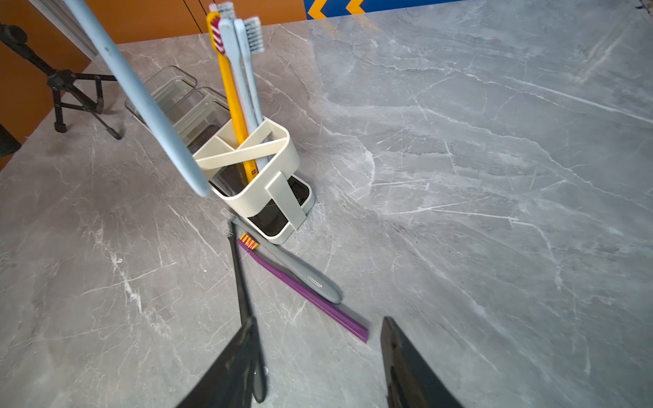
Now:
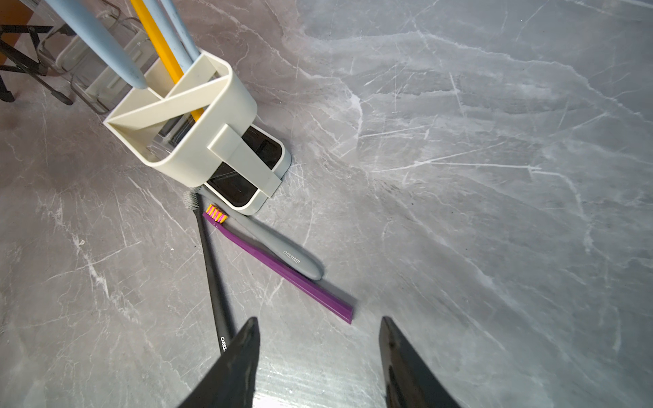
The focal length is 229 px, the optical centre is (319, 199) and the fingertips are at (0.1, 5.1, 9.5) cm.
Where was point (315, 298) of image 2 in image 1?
[335, 319]
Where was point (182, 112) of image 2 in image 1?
[244, 160]
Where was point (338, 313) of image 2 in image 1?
[355, 333]
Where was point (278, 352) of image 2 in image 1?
[300, 368]
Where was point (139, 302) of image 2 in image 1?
[171, 318]
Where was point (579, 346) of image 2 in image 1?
[558, 369]
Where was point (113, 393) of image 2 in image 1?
[139, 405]
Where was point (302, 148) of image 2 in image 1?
[324, 190]
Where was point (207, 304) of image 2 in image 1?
[236, 322]
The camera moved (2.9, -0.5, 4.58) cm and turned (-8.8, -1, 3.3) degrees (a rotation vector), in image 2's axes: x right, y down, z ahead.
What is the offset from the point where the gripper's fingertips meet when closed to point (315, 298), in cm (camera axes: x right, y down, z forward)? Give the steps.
Match in image 1: (335, 319)
Lens distortion: small
With the camera's turn undone = (335, 319) rotated by (8.8, 1, -3.3) degrees = (343, 276)
Parallax in x = 343 - 315 = 28 px
Pixels from centre = 343 - 319 = 24 px
Depth = (focal length * move right - pixels from centre * move ahead) / parallax = (229 * 2.9 - 24 * 4.58) / 28 = (664.1 - 109.92) / 28 = 554.18 / 28 = 19.8 cm
Right of the camera ≈ -0.4 cm
Down from the camera ≈ 8.0 cm
From the fingertips = (right, down, depth) - fingertips = (-0.4, 8.0, 19.8) - (0.1, 5.1, 9.5) = (-0.5, 2.9, 10.3) cm
If I closed now, would that point be between the fingertips? no
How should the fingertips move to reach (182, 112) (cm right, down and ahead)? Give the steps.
Match in image 1: (244, 160)
Lens distortion: small
With the camera's turn undone = (244, 160) rotated by (8.8, 1, -3.3) degrees = (242, 127)
Parallax in x = 242 - 182 = 60 px
Pixels from centre = 242 - 319 = -77 px
Depth = (focal length * move right - pixels from centre * move ahead) / parallax = (229 * 2.9 - (-77) * 4.58) / 60 = (664.1 - (-352.66)) / 60 = 1016.76 / 60 = 16.9 cm
Right of the camera ≈ -10.1 cm
Down from the camera ≈ -6.0 cm
From the fingertips = (right, down, depth) - fingertips = (-10.1, -6.0, 16.9) - (0.1, 5.1, 9.5) = (-10.2, -11.1, 7.4) cm
If I closed now, would that point be between the fingertips? no
